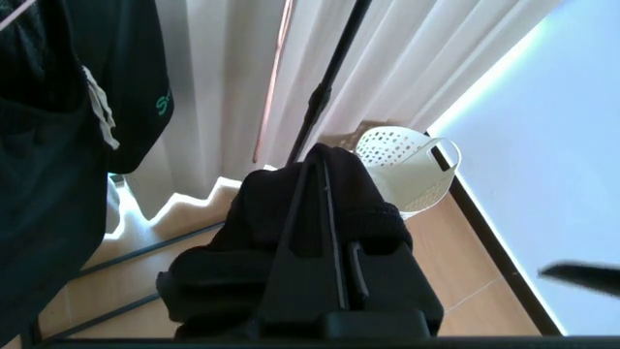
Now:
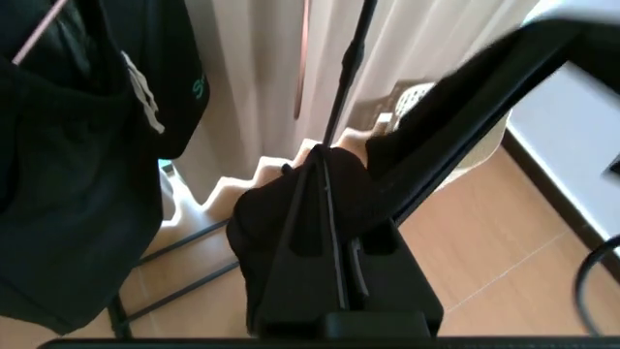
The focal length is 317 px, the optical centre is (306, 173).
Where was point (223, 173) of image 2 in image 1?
[176, 189]
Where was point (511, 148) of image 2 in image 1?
[458, 195]
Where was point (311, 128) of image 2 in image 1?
[273, 156]
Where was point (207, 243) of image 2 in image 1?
[150, 261]
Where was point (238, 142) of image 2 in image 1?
[197, 161]
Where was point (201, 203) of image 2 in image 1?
[148, 218]
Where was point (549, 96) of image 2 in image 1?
[492, 152]
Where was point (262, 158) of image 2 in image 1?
[219, 178]
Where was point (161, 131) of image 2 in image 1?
[115, 147]
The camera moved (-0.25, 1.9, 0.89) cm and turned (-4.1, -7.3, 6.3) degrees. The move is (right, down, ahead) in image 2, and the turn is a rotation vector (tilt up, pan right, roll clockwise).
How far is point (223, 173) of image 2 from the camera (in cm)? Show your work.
Match in image 1: (176, 189)
Lens distortion: small
With the camera's turn undone = (176, 189) rotated by (4.1, 7.3, -6.3) degrees = (222, 178)
Parallax in y = 178 − 173 = 5 px, too small to triangulate
Estimated depth ≈ 115.2 cm
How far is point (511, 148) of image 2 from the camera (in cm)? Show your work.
Match in image 1: (458, 195)
Lens distortion: small
With the camera's turn undone = (458, 195) rotated by (4.1, 7.3, -6.3) degrees = (511, 153)
Parallax in y = 153 − 148 = 5 px, too small to triangulate
Estimated depth ≈ 141.3 cm
